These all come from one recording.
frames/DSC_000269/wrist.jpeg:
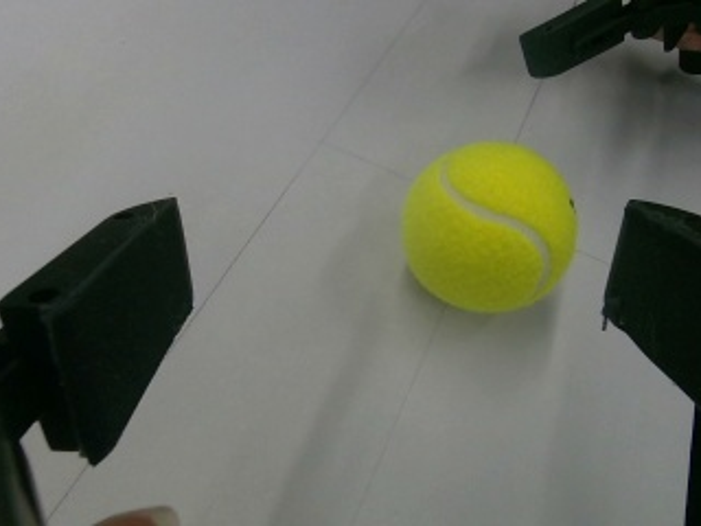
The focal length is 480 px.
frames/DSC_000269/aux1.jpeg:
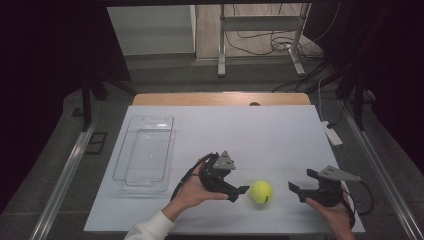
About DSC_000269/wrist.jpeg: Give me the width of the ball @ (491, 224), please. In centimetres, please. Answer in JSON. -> {"value_cm": 6.1}
